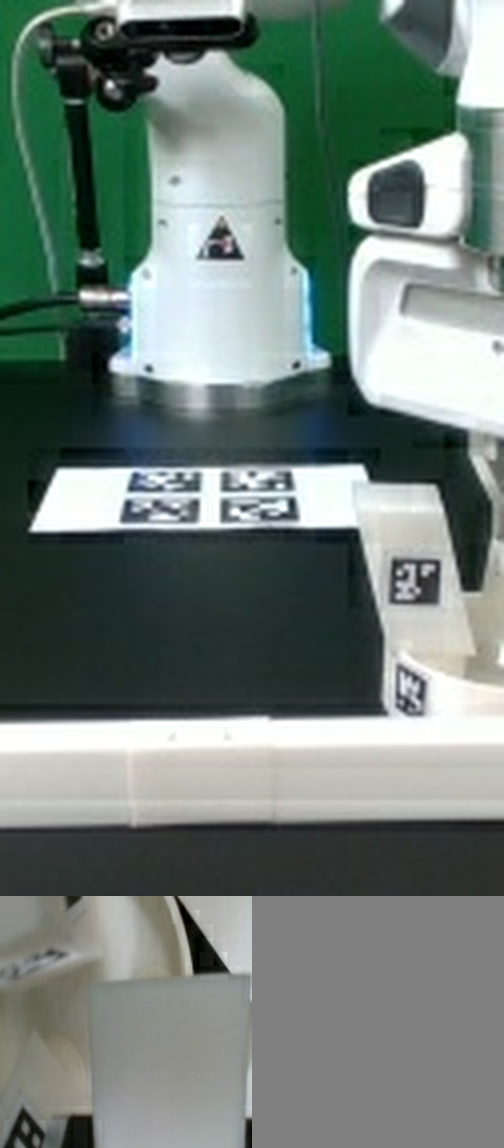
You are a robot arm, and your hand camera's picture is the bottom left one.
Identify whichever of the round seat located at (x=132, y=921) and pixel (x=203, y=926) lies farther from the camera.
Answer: My answer is the round seat located at (x=132, y=921).
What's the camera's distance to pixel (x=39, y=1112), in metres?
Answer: 0.127 m, roughly.
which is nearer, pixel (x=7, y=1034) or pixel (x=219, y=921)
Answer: Pixel (x=219, y=921) is nearer the lens.
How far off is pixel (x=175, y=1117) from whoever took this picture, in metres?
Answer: 0.074 m.
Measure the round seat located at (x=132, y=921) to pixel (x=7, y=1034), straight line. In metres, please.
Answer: Best guess: 0.079 m.
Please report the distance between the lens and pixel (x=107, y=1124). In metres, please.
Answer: 0.076 m from the camera.
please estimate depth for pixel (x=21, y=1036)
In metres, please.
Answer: I'd say 0.161 m.
